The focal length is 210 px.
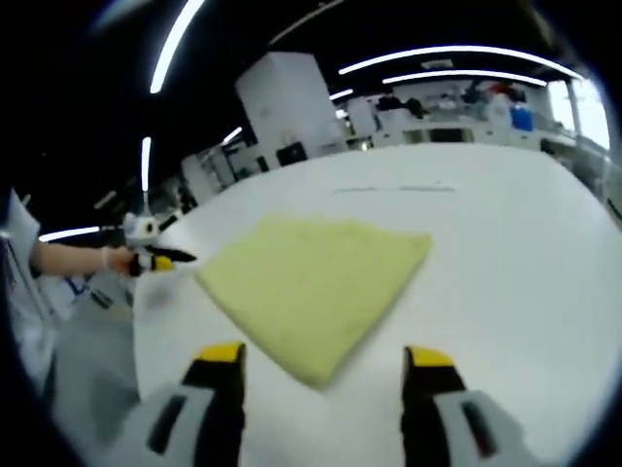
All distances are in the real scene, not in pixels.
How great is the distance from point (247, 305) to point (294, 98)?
3.077 meters

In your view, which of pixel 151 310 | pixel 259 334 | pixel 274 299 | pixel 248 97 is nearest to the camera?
pixel 259 334

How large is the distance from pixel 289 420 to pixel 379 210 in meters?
0.324

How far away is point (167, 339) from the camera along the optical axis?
0.721 feet

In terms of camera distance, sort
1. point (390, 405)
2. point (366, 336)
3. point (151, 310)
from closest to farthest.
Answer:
1. point (390, 405)
2. point (366, 336)
3. point (151, 310)

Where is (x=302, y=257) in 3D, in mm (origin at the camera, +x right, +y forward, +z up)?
(-24, 283, -9)

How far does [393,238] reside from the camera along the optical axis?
25.2 centimetres

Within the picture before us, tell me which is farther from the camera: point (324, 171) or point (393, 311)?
point (324, 171)

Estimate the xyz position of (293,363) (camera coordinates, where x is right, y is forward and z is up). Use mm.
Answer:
(-22, 151, -94)

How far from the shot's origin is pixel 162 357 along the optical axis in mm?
189

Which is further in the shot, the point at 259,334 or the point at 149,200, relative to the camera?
the point at 149,200

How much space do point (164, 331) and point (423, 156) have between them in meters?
0.839

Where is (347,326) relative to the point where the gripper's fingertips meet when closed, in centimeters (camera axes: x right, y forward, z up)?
(1.2, 3.8, -0.9)

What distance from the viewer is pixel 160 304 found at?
316 millimetres

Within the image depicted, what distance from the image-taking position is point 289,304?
0.214 meters

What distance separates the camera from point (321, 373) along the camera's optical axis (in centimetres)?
13.7

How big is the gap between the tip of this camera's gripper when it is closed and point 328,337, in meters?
0.039

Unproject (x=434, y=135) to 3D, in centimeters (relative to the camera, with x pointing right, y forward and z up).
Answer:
(174.1, 236.7, 175.5)

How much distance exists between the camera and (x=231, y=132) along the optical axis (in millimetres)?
4658

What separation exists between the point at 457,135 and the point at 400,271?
3.298m

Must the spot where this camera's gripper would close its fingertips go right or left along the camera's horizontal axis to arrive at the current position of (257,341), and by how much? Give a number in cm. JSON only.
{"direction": "left", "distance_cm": 7.4}

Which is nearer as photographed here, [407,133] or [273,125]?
[407,133]

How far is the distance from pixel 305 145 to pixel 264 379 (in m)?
2.982

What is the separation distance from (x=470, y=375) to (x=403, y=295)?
10.0cm

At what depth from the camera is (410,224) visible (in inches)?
10.72

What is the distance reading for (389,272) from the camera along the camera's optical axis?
0.203m

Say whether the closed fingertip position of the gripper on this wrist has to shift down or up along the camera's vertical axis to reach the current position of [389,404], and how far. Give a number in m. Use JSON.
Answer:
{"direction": "down", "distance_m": 0.047}
